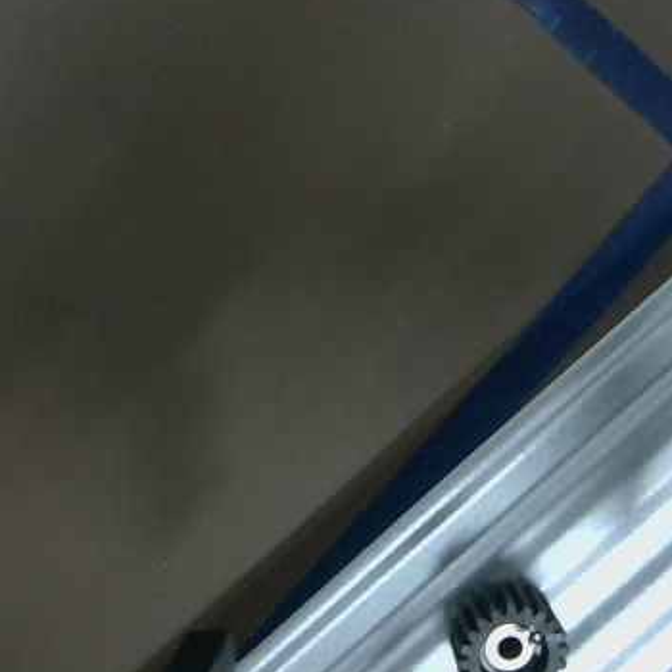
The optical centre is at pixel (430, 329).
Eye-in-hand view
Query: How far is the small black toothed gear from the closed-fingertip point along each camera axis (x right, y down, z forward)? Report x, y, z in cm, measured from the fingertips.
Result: (0.3, 0.3, 1.4)
